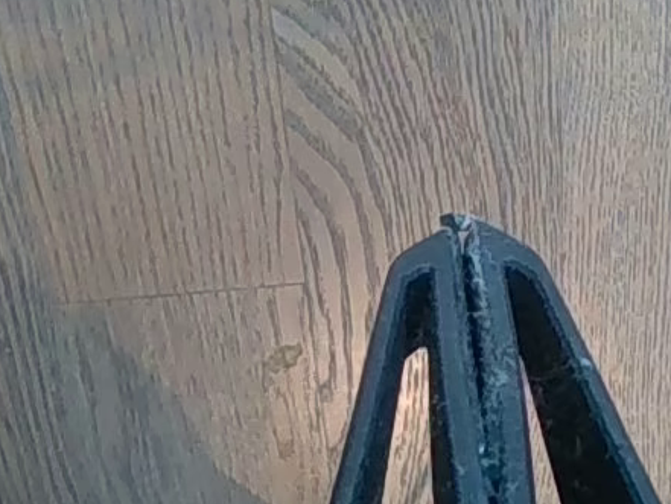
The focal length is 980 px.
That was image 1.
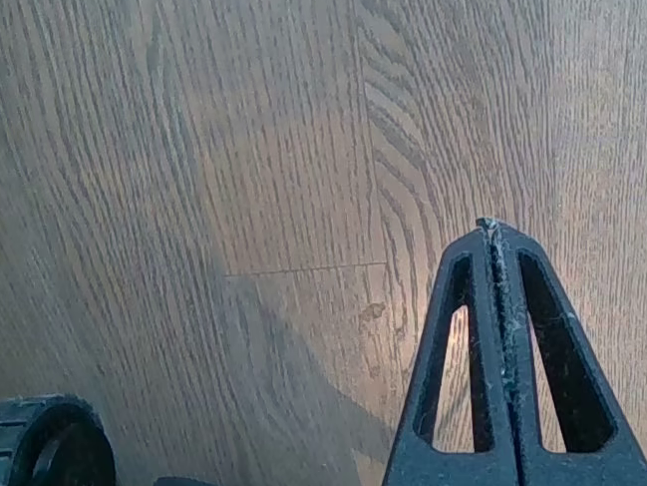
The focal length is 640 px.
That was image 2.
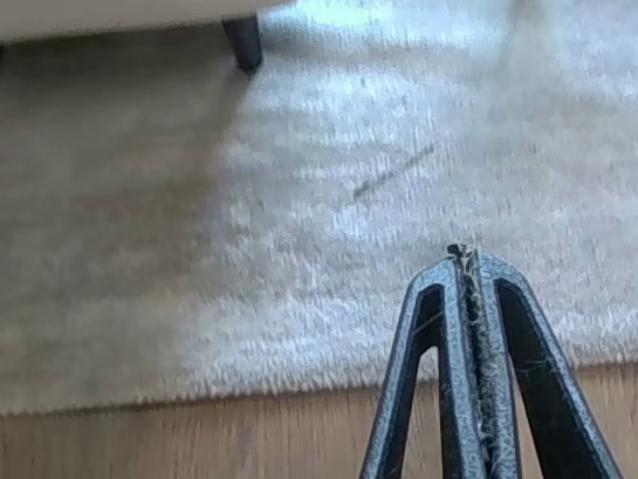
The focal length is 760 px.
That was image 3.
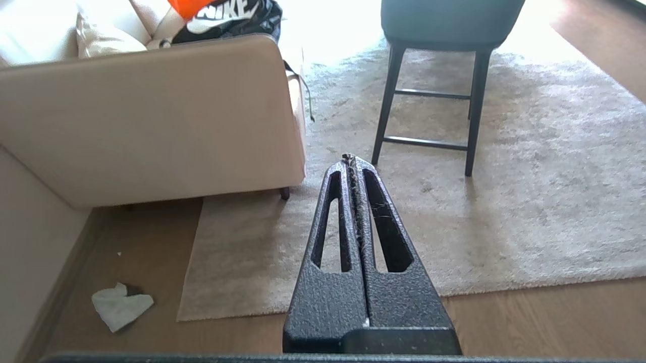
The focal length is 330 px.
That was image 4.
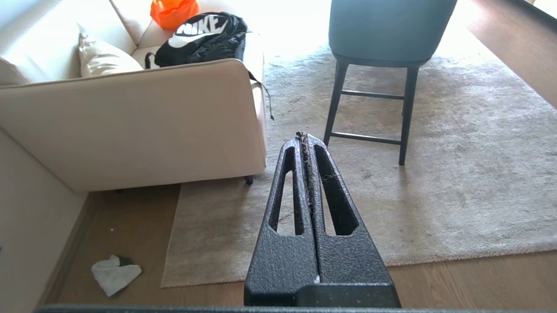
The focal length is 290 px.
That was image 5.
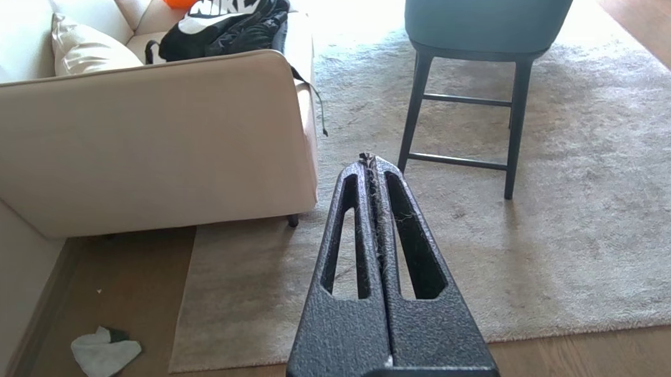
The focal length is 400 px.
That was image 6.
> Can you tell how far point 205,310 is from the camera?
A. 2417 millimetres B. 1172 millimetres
B
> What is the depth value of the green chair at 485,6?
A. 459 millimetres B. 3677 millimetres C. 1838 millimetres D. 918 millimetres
D
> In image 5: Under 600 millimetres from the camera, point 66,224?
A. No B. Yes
A
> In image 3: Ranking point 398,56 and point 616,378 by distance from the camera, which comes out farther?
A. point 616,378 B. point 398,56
B
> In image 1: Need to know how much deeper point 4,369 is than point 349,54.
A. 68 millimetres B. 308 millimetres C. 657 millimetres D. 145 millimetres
A
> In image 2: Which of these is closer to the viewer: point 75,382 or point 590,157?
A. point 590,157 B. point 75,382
A
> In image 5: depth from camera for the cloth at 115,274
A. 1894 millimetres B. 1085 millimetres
B
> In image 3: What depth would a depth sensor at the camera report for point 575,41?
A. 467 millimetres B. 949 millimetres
B
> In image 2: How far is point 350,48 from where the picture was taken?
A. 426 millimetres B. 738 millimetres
A
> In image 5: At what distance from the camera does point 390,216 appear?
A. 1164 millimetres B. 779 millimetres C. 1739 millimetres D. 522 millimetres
A
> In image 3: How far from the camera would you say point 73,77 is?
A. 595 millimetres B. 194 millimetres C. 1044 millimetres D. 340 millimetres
C
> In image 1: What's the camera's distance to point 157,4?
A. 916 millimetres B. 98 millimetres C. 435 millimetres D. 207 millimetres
C
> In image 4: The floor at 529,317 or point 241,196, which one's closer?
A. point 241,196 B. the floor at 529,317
B
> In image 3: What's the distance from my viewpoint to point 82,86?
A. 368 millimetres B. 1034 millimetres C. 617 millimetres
B
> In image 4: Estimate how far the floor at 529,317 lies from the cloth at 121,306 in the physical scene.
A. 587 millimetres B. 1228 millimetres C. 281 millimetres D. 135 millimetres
B
